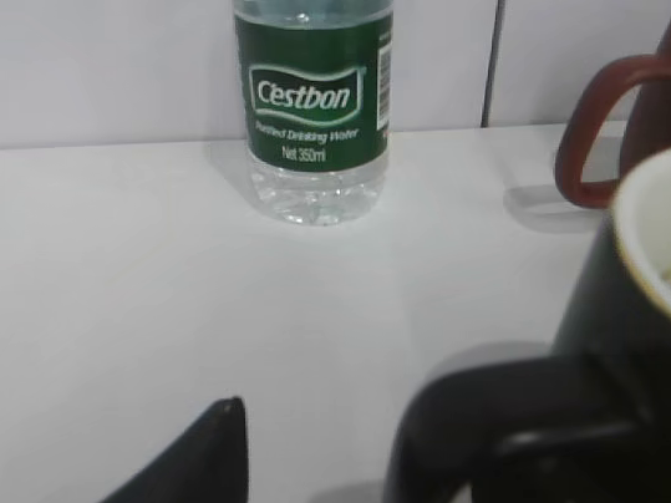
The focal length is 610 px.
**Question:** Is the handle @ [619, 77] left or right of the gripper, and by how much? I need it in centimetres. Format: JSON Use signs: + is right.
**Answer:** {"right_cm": 9.0}

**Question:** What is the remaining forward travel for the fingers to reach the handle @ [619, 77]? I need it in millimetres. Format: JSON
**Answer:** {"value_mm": 121}

